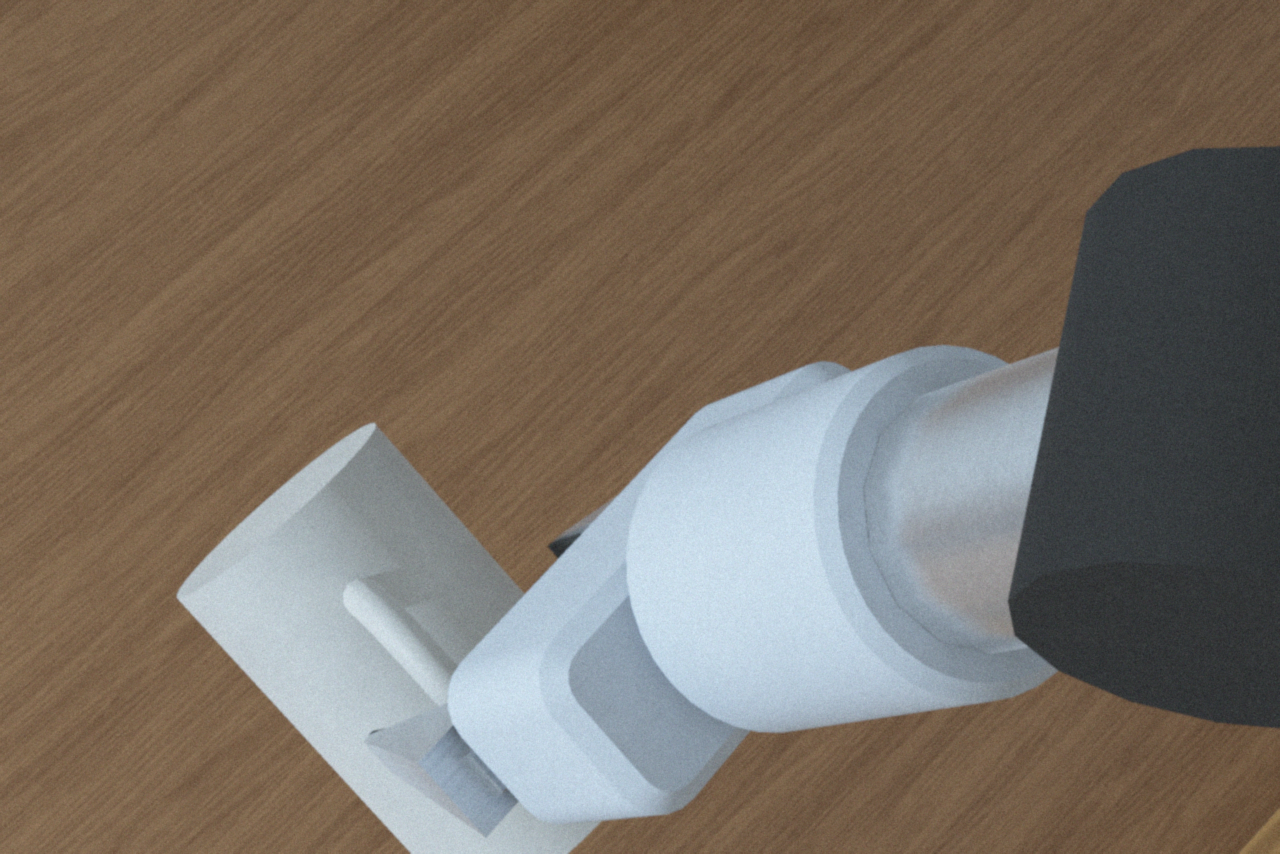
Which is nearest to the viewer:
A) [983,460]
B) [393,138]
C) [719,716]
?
[983,460]

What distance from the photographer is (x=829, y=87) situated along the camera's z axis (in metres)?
1.766

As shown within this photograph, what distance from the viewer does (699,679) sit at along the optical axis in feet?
1.480

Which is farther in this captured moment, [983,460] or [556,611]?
[556,611]

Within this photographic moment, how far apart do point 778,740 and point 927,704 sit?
45.48 inches

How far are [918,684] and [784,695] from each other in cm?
3.8

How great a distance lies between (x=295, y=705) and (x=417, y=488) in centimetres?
6.5

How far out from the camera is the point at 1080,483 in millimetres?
333

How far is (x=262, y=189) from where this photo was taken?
173.3cm

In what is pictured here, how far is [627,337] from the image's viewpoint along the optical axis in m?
1.682

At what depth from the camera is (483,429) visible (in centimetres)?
165.3

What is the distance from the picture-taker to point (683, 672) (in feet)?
1.489

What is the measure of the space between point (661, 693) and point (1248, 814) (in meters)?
1.163

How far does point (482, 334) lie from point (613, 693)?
48.71 inches

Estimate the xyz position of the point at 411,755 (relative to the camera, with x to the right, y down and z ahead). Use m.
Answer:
(-0.050, 0.072, 0.511)

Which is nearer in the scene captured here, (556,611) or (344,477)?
(556,611)

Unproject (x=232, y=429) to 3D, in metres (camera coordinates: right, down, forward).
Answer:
(-0.289, 0.002, 1.654)

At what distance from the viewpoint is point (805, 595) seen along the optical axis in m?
0.407

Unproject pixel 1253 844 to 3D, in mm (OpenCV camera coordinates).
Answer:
(214, 146, 814)

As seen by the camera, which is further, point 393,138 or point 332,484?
point 393,138

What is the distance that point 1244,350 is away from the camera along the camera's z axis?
0.327 meters

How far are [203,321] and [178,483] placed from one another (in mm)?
127

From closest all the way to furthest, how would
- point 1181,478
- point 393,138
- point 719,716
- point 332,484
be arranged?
point 1181,478 → point 719,716 → point 332,484 → point 393,138
